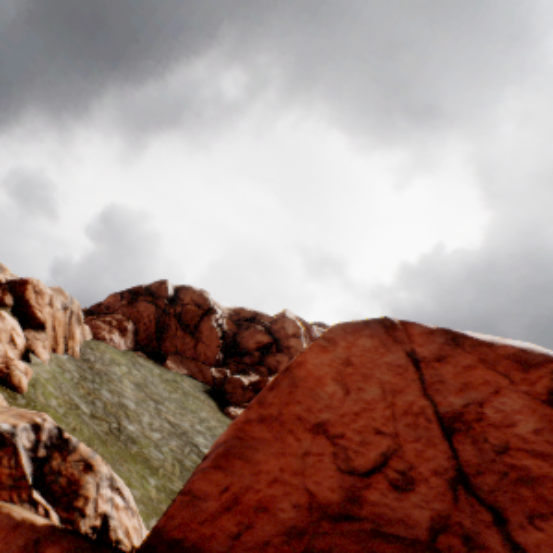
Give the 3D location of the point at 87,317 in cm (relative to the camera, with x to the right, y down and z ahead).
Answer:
(-2186, 492, 6511)

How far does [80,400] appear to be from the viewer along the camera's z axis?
138 ft

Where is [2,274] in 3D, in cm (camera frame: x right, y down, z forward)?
(-2467, -6, 4977)

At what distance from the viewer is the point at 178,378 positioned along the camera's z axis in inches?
2523

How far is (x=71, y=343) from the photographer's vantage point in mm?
50146

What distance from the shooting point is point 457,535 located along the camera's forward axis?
58.8 ft

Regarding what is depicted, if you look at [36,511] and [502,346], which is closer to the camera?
[36,511]

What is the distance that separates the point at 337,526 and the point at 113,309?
56386 mm

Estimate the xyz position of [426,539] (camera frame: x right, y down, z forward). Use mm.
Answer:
(4231, 7826, 17869)

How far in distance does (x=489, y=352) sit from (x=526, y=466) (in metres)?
4.39

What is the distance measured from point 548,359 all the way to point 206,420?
39.5 metres

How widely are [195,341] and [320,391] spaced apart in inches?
2027

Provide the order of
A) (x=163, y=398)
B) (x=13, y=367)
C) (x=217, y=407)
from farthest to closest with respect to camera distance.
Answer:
(x=217, y=407), (x=163, y=398), (x=13, y=367)

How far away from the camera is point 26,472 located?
16481 millimetres

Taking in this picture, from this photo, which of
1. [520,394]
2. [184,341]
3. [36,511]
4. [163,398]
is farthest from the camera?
[184,341]

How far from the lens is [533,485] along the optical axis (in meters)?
18.4

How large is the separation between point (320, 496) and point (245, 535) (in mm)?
2705

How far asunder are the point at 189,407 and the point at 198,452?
10.4m

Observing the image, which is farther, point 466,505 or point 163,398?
point 163,398

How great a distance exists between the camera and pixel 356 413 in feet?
66.5

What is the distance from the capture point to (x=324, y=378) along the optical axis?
2106cm

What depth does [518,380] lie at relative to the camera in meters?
21.0
